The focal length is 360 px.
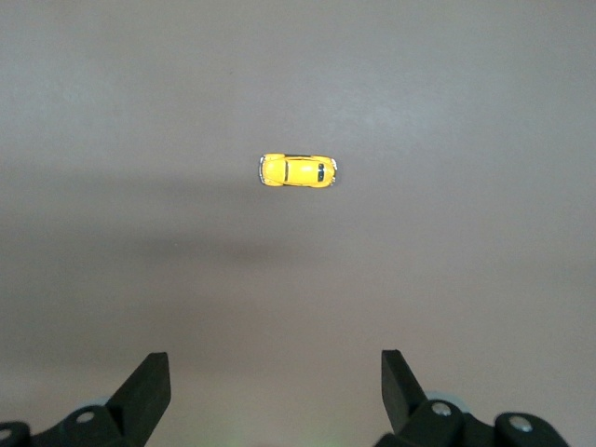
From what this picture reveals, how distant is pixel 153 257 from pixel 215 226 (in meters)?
0.116

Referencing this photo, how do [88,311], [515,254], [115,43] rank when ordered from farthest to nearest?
[88,311]
[515,254]
[115,43]

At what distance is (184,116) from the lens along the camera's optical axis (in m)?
0.531

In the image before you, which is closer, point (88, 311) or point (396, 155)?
point (396, 155)

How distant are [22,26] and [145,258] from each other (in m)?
0.373

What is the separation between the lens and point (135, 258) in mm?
580

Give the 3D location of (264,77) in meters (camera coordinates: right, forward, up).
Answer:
(-0.052, 0.518, 0.212)

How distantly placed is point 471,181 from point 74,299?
66.6 cm

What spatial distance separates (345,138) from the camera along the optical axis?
0.534 meters

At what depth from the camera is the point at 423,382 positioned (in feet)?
2.021

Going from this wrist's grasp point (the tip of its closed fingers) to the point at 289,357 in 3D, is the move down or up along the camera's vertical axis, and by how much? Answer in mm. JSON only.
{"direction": "down", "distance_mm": 165}

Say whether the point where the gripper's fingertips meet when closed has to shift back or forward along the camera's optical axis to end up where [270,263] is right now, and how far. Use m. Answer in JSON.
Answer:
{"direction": "forward", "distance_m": 0.414}

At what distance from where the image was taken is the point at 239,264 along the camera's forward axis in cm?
57.9

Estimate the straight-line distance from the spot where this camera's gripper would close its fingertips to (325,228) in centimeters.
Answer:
40.7

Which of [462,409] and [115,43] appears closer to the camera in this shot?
[115,43]

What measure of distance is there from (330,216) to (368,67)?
222 millimetres

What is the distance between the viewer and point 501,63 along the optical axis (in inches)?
19.78

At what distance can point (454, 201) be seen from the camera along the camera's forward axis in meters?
0.547

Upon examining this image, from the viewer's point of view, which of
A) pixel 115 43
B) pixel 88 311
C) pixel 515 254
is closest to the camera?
pixel 115 43

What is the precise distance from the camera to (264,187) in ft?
1.813

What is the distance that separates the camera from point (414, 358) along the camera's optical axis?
60.6cm

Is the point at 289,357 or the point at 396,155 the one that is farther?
the point at 289,357

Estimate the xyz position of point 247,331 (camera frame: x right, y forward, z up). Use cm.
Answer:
(-8.9, 60.3, -17.8)

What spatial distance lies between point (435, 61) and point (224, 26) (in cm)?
30.1

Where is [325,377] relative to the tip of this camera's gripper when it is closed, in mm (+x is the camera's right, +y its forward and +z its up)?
(54, 454, -203)

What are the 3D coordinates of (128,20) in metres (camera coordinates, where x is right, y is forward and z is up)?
(-0.243, 0.505, 0.289)

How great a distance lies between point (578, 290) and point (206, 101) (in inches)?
25.66
